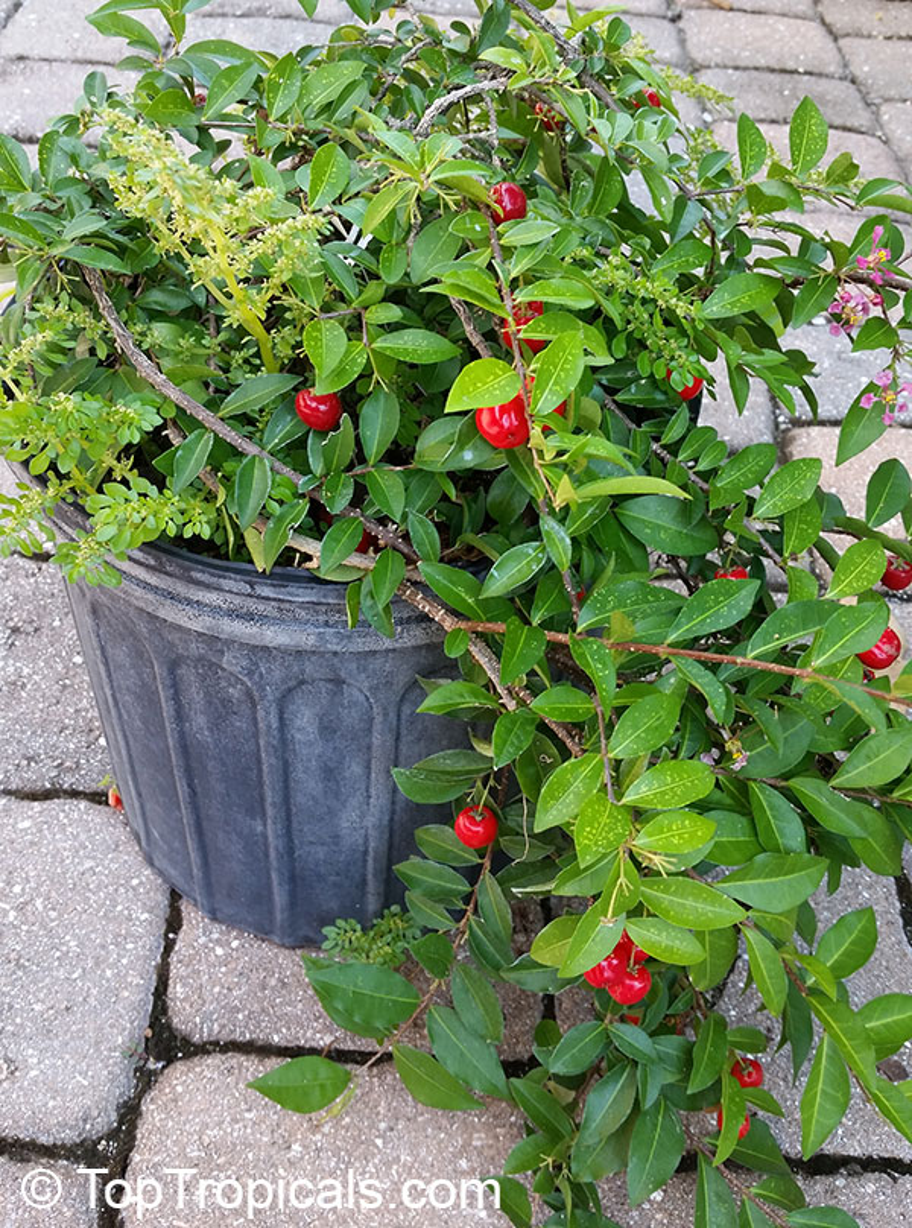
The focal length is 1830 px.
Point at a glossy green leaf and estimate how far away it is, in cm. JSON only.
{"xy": [303, 1084], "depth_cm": 87.8}
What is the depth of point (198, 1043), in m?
1.061
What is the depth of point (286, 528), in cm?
84.4
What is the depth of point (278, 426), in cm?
86.8
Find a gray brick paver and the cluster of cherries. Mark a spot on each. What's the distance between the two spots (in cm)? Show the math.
Gray brick paver: at (791, 93), depth ≈ 198.5 cm
Cluster of cherries: at (745, 1079), depth ≈ 93.8 cm
Offset in the image plane ≈ 83.3 cm
Depth offset = 198.5 - 93.8 = 104.7 cm
Total distance = √(offset in the image plane² + depth offset²) = √(83.3² + 104.7²) = 133.8 cm
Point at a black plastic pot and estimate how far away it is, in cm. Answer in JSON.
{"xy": [259, 734], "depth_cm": 96.5}
